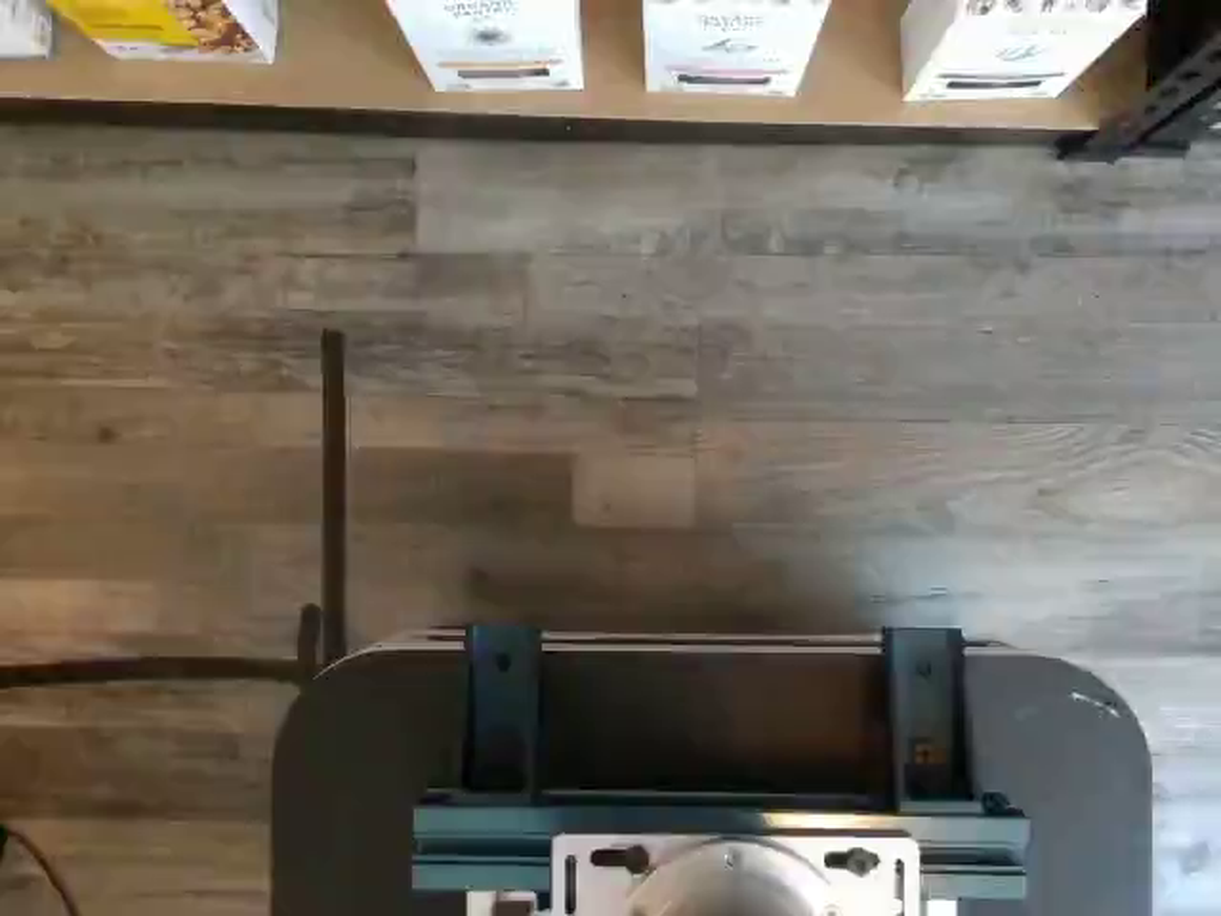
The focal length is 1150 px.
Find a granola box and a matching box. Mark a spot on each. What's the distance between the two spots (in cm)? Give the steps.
Granola box: pixel (138, 29), depth ≈ 85.9 cm
Matching box: pixel (516, 46), depth ≈ 83.2 cm
Gap across the image ≈ 28.4 cm
Depth gap = 85.9 − 83.2 = 2.7 cm
Distance = √(gap across the image² + depth gap²) = √(28.4² + 2.7²) = 28.5 cm
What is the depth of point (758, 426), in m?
0.991
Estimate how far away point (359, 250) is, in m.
1.001
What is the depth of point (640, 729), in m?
0.656
